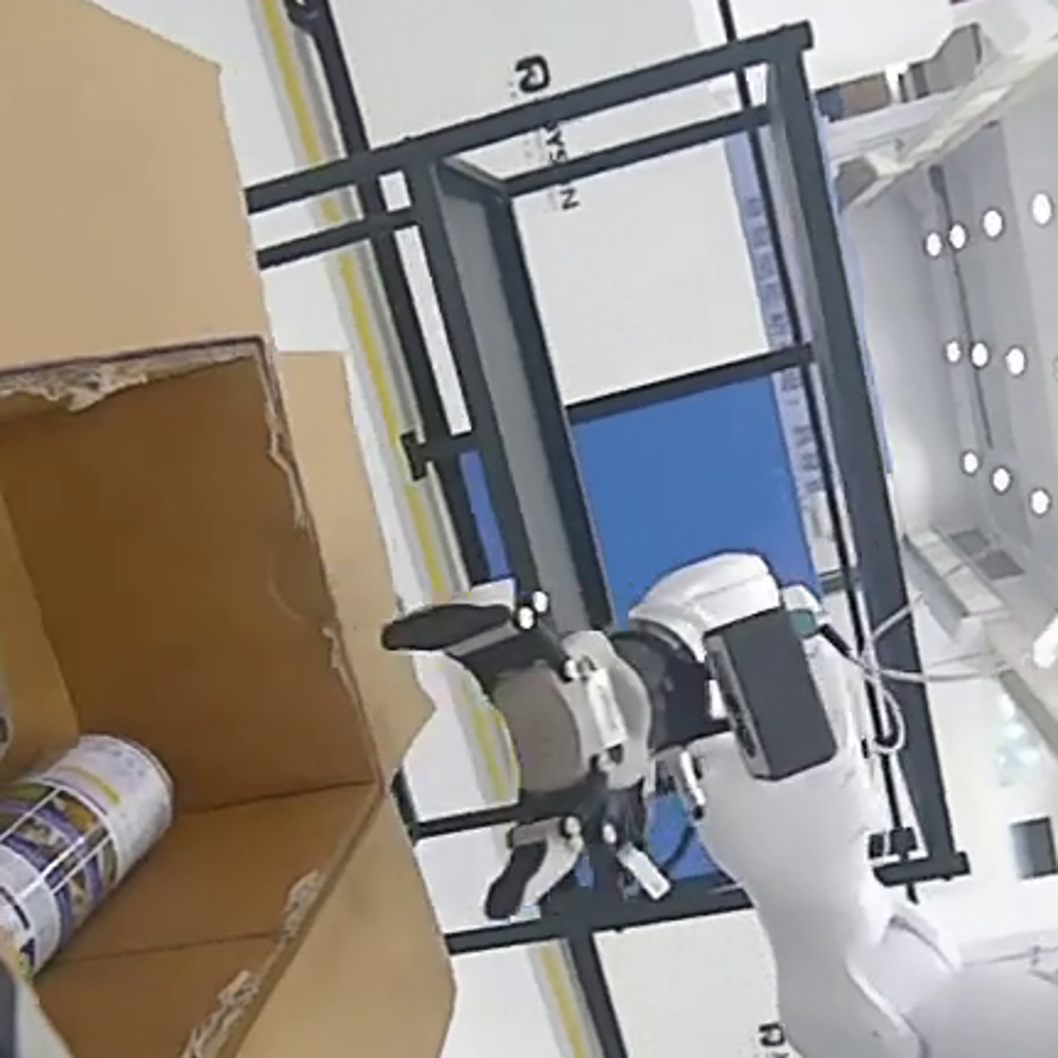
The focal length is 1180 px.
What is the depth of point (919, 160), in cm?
633.6
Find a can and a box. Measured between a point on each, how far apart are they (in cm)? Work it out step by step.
Can: pixel (62, 833), depth ~ 48.1 cm
Box: pixel (227, 1012), depth ~ 41.5 cm
Offset across the image ~ 10.4 cm
Depth offset = 48.1 - 41.5 = 6.6 cm
Distance = sqrt(offset across the image**2 + depth offset**2) = sqrt(10.4**2 + 6.6**2) = 12.3 cm
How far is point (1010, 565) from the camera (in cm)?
679.6
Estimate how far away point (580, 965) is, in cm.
338.8
